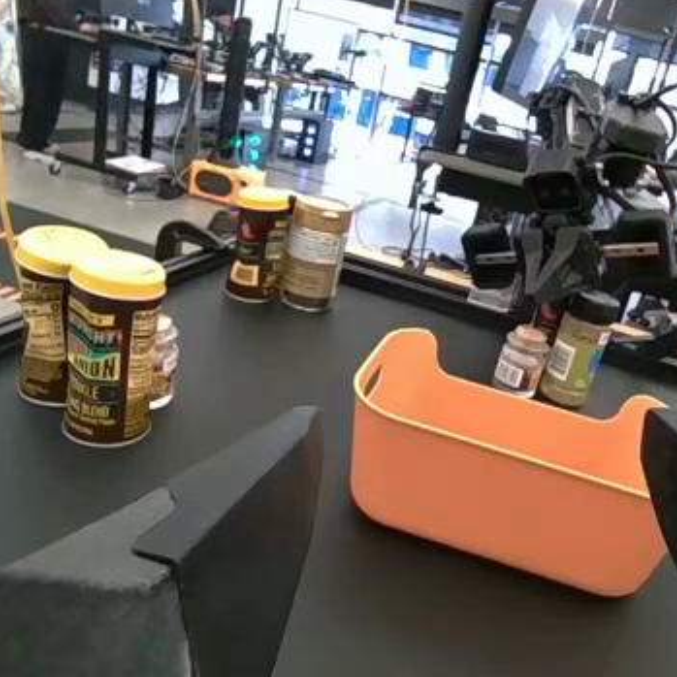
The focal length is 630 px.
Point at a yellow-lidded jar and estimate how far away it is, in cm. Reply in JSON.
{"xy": [117, 278], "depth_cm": 34.2}
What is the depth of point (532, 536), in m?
0.334
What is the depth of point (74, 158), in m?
4.252
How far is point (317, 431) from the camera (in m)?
0.103
